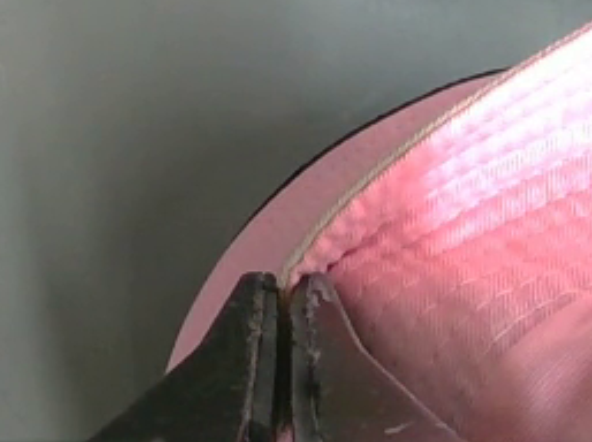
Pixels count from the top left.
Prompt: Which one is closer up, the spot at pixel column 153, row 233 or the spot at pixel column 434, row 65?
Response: the spot at pixel column 153, row 233

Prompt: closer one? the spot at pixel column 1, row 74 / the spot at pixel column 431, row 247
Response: the spot at pixel column 431, row 247

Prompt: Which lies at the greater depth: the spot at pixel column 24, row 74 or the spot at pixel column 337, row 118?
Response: the spot at pixel column 337, row 118

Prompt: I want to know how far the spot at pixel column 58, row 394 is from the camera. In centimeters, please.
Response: 22.1 centimetres

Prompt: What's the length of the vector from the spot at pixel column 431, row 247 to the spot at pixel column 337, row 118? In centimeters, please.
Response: 12.7 centimetres

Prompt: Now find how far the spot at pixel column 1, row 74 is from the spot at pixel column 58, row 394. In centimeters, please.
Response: 8.2 centimetres

